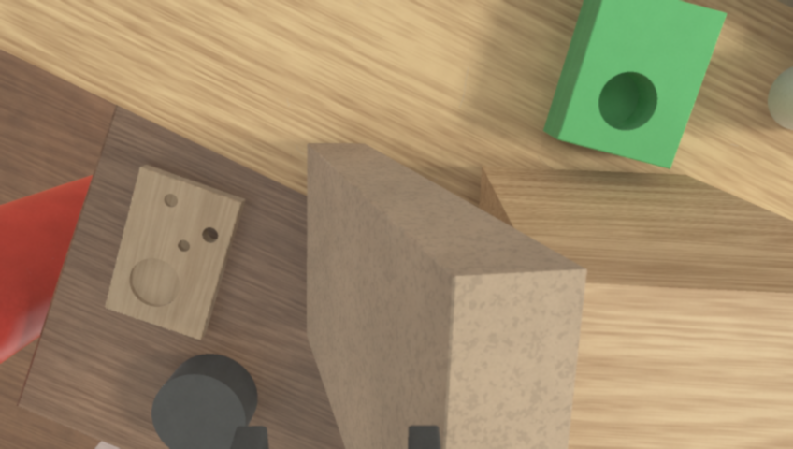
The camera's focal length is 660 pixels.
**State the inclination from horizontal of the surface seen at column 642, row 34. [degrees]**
0

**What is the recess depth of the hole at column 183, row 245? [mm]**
4

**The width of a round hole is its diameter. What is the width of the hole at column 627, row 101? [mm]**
26

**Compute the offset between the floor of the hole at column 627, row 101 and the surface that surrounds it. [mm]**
28

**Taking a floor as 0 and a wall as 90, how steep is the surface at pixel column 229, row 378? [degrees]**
90

